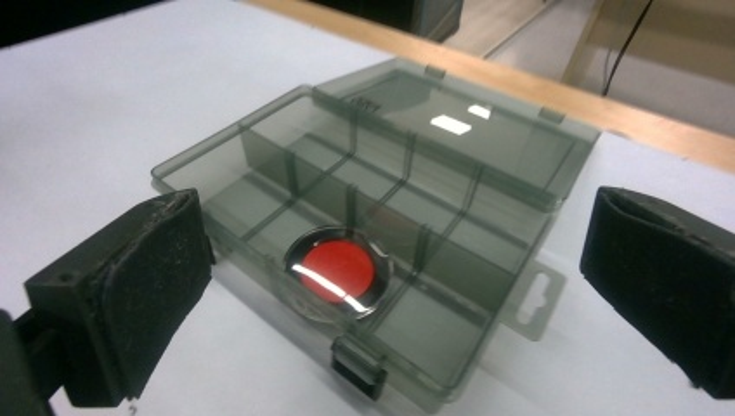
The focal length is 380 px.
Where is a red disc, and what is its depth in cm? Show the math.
Pixel: (338, 278)
Endpoints: (305, 272), (373, 272)
Span in the image = 373 - 305 = 68 px
True span ≈ 3.8 cm
Depth = focal length × true span / span in the image = 380 × 3.8 / 68 = 21.2 cm
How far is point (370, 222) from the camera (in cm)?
22.1
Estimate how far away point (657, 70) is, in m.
1.289
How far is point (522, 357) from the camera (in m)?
0.189
